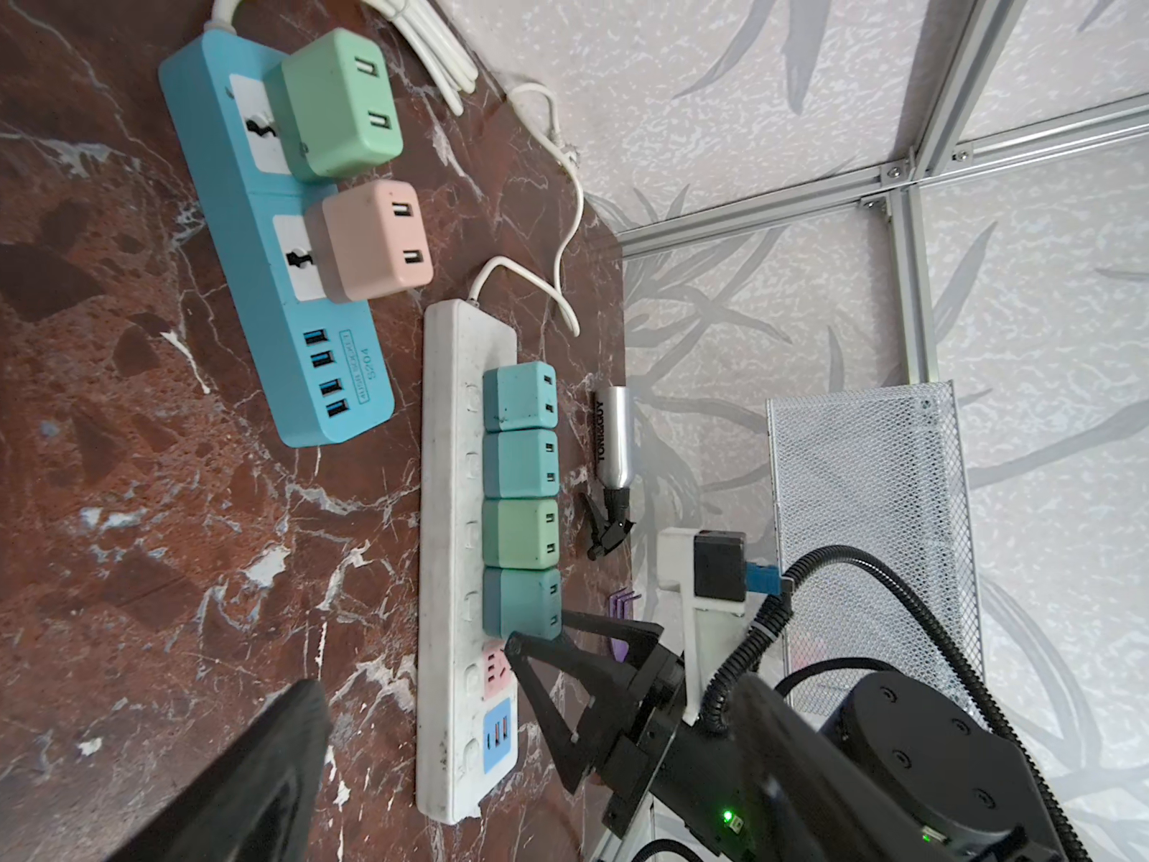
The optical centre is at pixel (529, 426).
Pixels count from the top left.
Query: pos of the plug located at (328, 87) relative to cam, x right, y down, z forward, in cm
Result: (-7.9, -12.5, 18.9)
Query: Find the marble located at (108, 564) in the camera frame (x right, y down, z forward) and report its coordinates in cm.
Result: (-15.1, 4.5, 17.3)
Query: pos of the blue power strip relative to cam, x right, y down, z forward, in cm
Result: (-9.8, -3.6, 21.9)
